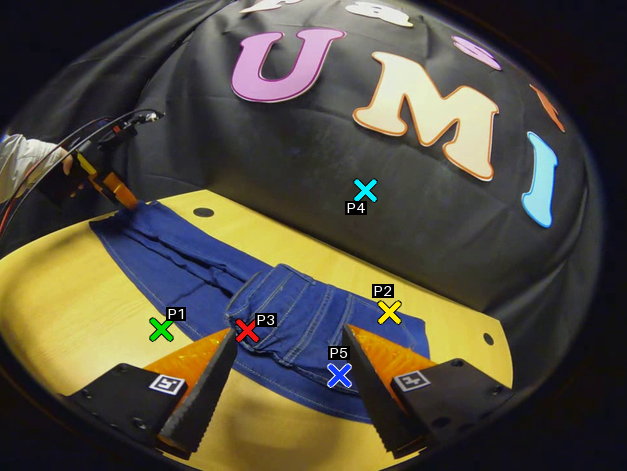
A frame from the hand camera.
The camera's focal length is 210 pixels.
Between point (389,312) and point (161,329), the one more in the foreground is point (161,329).
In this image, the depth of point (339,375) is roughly 19 centimeters.
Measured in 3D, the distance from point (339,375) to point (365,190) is 40 centimeters.
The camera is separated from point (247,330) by 20 centimeters.
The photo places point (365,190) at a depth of 45 centimeters.
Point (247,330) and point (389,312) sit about 22 centimeters from each other.
